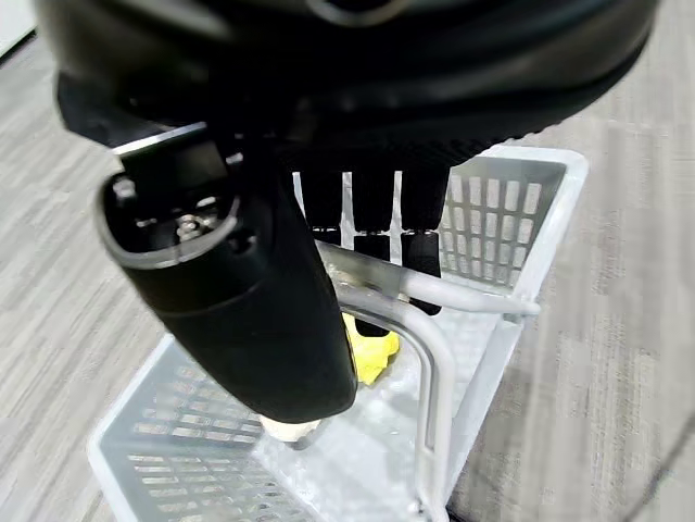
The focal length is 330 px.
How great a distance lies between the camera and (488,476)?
476 mm

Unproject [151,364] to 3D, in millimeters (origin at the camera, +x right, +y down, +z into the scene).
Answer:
(-184, 88, 310)

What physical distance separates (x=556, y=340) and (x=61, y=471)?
98.9 centimetres

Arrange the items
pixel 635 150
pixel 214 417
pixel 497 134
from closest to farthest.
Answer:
pixel 497 134, pixel 214 417, pixel 635 150

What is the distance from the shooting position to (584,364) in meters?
0.521

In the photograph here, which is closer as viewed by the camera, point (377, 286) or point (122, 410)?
point (377, 286)

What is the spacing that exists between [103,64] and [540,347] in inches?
24.74

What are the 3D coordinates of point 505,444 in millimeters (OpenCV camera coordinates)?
(238, 258, 491)

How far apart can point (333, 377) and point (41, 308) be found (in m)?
1.161

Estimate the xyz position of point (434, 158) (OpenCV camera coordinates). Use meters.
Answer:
(0.021, -0.027, 0.077)

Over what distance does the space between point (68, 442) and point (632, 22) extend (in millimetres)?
995

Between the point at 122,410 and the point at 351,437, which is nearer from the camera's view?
the point at 122,410

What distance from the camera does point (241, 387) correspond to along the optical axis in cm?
7.8

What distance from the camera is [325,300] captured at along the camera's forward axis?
2.94 inches

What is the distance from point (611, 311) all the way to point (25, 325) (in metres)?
1.353

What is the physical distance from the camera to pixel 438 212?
131 mm

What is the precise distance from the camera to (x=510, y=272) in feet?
1.363

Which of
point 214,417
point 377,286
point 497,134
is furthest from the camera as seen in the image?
point 214,417

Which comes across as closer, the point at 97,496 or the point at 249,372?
the point at 249,372

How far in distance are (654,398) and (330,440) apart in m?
0.482

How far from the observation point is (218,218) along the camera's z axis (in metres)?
0.056

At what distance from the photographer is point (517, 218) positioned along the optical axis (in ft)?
1.050

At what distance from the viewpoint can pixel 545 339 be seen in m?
0.545
